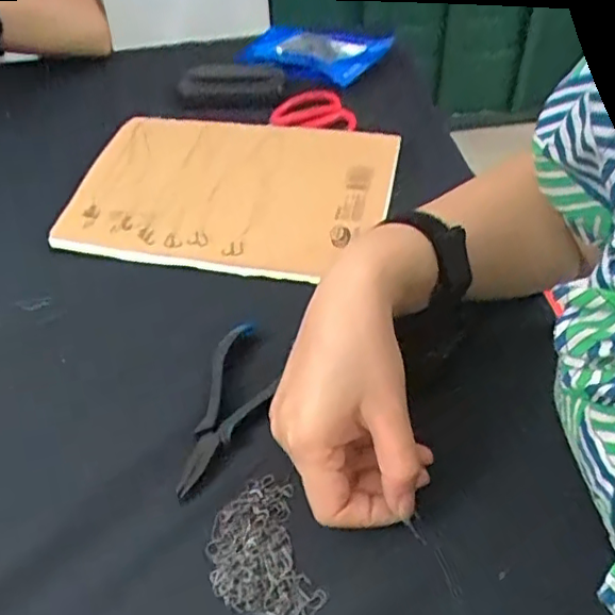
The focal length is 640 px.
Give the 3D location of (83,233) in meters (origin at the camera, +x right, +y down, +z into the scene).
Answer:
(-0.182, -0.060, 0.522)

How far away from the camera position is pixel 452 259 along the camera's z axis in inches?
14.66

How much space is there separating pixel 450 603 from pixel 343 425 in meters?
0.102

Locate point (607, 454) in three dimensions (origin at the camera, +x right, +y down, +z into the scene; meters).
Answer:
(0.134, 0.066, 0.288)

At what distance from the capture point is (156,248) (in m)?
0.511

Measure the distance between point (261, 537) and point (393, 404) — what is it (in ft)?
0.340

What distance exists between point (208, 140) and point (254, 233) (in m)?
0.131

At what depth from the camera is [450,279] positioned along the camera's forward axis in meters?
0.377

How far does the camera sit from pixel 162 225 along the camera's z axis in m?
0.513

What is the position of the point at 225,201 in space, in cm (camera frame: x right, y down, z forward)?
(-6.8, -8.7, 52.8)

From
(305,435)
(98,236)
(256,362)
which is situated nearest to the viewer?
(305,435)

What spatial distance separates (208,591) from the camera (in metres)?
0.330

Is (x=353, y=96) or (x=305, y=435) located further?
(x=353, y=96)

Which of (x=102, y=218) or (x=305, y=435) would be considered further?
(x=102, y=218)

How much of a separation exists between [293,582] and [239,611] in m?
0.030

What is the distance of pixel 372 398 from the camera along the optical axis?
1.050 ft

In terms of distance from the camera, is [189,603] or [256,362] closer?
[189,603]

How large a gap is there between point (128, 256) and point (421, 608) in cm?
33.5

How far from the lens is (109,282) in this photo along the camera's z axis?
0.493 meters

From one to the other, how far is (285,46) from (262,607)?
55.3 cm

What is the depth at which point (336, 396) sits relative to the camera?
32.3cm

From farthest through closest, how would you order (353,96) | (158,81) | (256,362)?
(158,81), (353,96), (256,362)

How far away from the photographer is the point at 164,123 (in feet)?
2.018
